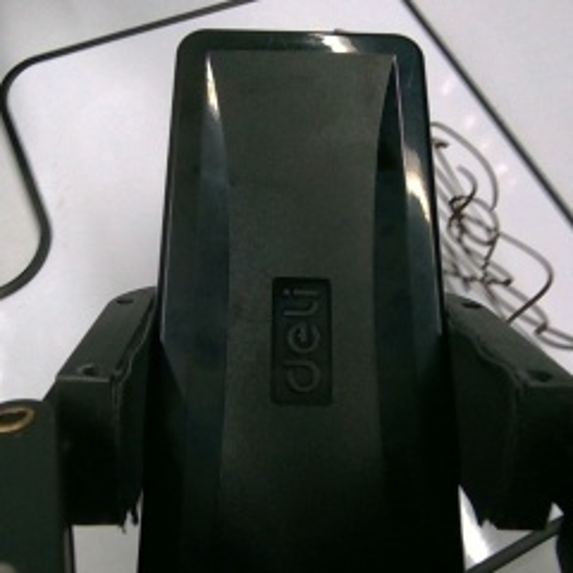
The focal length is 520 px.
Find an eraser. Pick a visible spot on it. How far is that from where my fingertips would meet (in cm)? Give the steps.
Where the fingertips would meet: pixel (278, 316), depth ≈ 11.2 cm
Eraser: pixel (294, 297), depth ≈ 7.6 cm
Forward = object depth - fingertip depth = 7.6 - 11.2 = -3.6 cm
Right of the fingertips ≈ 0.0 cm
Down from the fingertips ≈ -0.5 cm
Distance = √(forward² + right² + down²) = √((-3.6)² + 0.0² + (-0.5)²) = 3.6 cm
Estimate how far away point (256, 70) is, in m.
0.084
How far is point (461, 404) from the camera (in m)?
0.073
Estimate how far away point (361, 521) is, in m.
0.071
